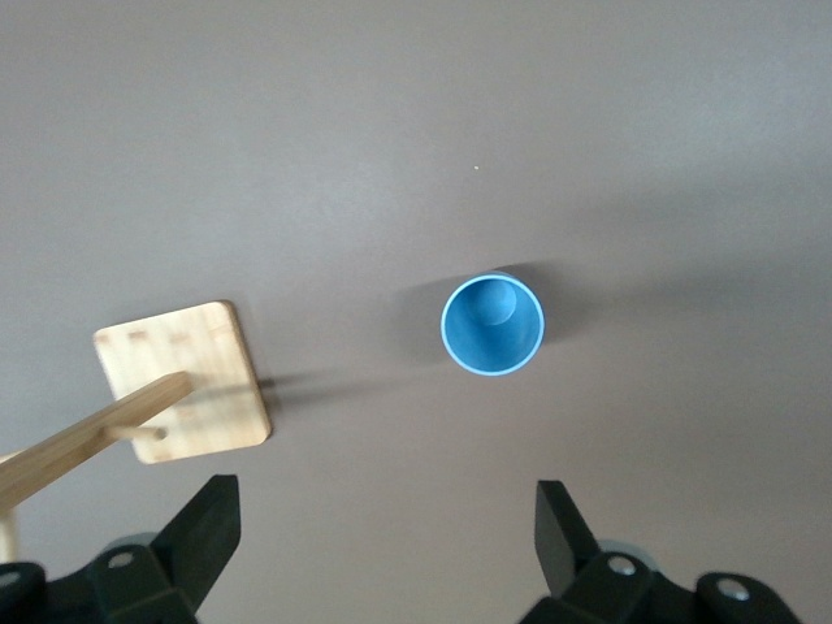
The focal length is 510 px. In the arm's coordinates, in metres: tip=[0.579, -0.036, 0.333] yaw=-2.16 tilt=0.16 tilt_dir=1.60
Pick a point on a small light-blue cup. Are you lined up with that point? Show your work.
Small light-blue cup: at (492, 315)
Spot straight below the gripper: (446, 342)
Error right in the picture ≈ 0.037 m
Error up in the picture ≈ 0.004 m
Picture right, in the arm's axes = (cos(yaw), sin(yaw)) = (cos(-2.16), sin(-2.16)) = (-0.556, -0.831)
Picture up, in the arm's axes = (-sin(yaw), cos(yaw)) = (0.831, -0.556)
Move = error right × picture right + error up × picture up = 0.037 × (-0.556, -0.831) + 0.004 × (0.831, -0.556) = (-0.017, -0.033) m
Goal = tip + move = (0.579, -0.036) + (-0.017, -0.033) = (0.562, -0.069) m
Distance to move = √((-0.017)² + (-0.033)²) = 0.037 m
Lined up (within 0.02 m)? 0.037 ≥ 0.02, so no
